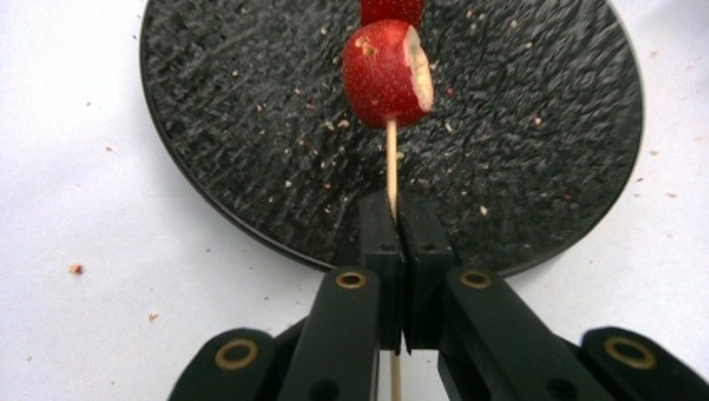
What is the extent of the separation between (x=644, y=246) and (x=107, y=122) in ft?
0.758

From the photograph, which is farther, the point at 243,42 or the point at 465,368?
the point at 243,42

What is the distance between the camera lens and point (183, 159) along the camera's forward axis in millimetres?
120

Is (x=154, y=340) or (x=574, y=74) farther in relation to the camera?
(x=574, y=74)

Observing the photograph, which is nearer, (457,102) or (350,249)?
(350,249)

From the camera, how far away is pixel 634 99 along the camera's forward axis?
0.507 feet

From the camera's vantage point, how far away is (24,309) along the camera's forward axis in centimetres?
12.1

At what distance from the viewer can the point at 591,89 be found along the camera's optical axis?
0.524ft

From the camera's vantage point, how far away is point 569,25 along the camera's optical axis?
0.567ft

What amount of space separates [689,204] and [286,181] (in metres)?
0.181

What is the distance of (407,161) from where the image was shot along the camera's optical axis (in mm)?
145

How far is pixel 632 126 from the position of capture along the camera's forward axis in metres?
0.149

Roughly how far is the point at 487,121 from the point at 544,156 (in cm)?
2.7

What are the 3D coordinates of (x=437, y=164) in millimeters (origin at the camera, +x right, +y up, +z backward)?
(33, 15, -145)

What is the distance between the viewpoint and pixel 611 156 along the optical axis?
0.472 feet

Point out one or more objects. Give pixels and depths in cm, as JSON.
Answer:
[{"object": "wooden skewer", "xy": [390, 164], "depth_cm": 10.2}]

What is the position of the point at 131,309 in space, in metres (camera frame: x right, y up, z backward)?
(-0.077, -0.038, -0.124)

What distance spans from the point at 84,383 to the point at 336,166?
110mm
